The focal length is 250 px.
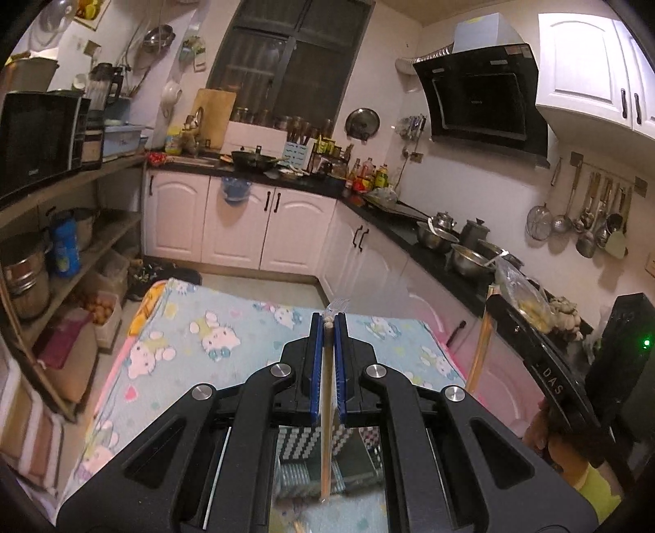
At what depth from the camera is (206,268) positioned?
1577 mm

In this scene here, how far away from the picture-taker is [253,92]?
1.698 meters

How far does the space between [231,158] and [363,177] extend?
3.199ft

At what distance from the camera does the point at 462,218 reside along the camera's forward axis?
1.303 metres

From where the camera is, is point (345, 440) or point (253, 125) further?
point (253, 125)

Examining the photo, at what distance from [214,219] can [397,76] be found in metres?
1.983

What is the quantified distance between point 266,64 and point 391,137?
1.297 metres

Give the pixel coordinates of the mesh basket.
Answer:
[303, 459]

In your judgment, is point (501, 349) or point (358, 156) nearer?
point (501, 349)

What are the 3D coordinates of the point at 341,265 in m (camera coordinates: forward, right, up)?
(1.488, 0.083, -0.020)

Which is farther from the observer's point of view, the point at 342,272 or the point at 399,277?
the point at 342,272

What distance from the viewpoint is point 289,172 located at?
5.666ft

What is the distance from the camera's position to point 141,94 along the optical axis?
3.475 feet

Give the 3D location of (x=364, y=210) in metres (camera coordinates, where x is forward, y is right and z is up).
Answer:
(1.277, 0.193, 0.265)

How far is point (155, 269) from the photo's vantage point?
1352 mm

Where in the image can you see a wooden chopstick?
[326,443]

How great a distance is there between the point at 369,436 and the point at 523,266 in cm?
109.5

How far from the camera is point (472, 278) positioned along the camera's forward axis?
697 mm

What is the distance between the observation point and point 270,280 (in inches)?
69.53
